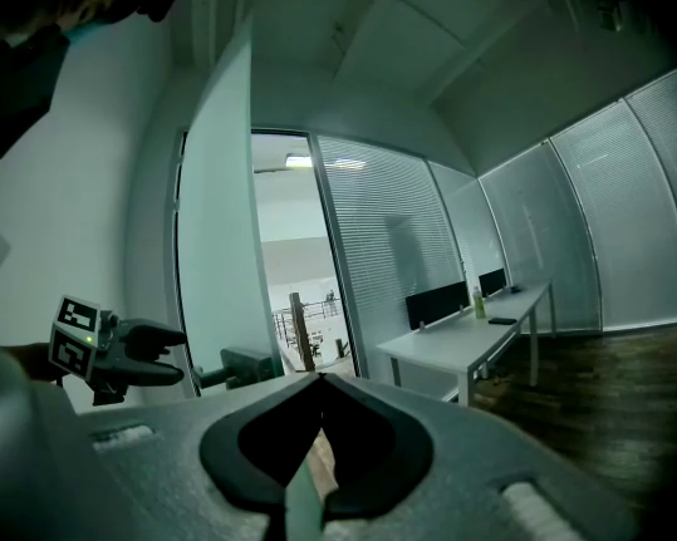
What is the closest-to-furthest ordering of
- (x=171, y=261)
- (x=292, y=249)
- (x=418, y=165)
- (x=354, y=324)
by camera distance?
(x=171, y=261) < (x=354, y=324) < (x=418, y=165) < (x=292, y=249)

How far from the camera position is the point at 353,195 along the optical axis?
1262mm

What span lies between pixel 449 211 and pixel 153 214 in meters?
2.266

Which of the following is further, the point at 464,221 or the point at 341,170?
the point at 464,221

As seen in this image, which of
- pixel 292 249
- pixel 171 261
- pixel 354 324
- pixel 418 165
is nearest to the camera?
pixel 171 261

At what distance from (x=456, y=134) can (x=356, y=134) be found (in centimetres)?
200.6

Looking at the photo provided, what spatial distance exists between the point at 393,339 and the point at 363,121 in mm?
1796

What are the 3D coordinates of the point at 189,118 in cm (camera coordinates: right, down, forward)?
(-97.7, -103.8, 84.5)

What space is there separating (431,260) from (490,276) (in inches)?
36.91

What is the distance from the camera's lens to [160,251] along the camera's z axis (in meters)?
0.707

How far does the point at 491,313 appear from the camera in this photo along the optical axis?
1128 mm

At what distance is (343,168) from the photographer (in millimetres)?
1277

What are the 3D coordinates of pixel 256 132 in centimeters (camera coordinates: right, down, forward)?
(-53.0, -93.3, 103.8)

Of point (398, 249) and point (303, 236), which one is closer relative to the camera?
point (398, 249)

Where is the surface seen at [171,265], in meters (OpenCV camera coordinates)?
(-0.810, -0.029, 0.726)

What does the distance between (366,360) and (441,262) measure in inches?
40.25

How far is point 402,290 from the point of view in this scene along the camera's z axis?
1279 mm

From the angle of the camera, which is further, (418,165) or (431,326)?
(418,165)

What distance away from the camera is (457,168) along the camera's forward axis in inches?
77.14

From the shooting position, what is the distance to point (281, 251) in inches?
82.52

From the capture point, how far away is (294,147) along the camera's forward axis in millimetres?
1935

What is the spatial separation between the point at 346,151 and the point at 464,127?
221.4cm

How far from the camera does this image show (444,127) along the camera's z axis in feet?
6.902
